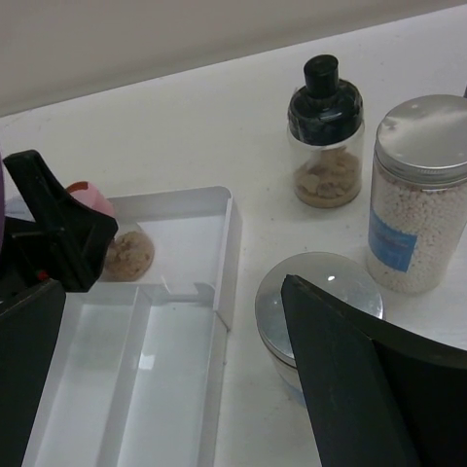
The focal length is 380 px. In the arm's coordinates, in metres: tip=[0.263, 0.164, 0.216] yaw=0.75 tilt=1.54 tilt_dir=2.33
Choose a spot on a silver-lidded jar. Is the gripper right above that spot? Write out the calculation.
Silver-lidded jar: pixel (434, 141)
Spot straight below the gripper: (269, 409)
Offset right in the image ≈ 0.131 m
Offset up in the image ≈ 0.087 m
Image right, in the arm's axes = (cos(yaw), sin(yaw)) = (cos(0.75), sin(0.75)) = (0.732, 0.682)
Image up, in the arm's axes = (-sin(yaw), cos(yaw)) = (-0.682, 0.732)
Move = offset right × image right + offset up × image up = 0.131 × (0.732, 0.682) + 0.087 × (-0.682, 0.732) = (0.037, 0.153) m
Goal = tip + move = (0.263, 0.164) + (0.037, 0.153) = (0.300, 0.317) m
Distance to move = √(0.037² + 0.153²) = 0.157 m
Lined up (within 0.02 m)? 0.157 ≥ 0.02, so no
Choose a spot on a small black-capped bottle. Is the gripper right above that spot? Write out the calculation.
Small black-capped bottle: pixel (326, 116)
Spot straight below the gripper: (269, 409)
Offset right in the image ≈ 0.093 m
Offset up in the image ≈ 0.179 m
Image right, in the arm's axes = (cos(yaw), sin(yaw)) = (cos(0.75), sin(0.75)) = (0.732, 0.682)
Image up, in the arm's axes = (-sin(yaw), cos(yaw)) = (-0.682, 0.732)
Move = offset right × image right + offset up × image up = 0.093 × (0.732, 0.682) + 0.179 × (-0.682, 0.732) = (-0.054, 0.194) m
Goal = tip + move = (0.263, 0.164) + (-0.054, 0.194) = (0.209, 0.358) m
Distance to move = √((-0.054)² + 0.194²) = 0.201 m
Lined up (within 0.02 m)? 0.201 ≥ 0.02, so no
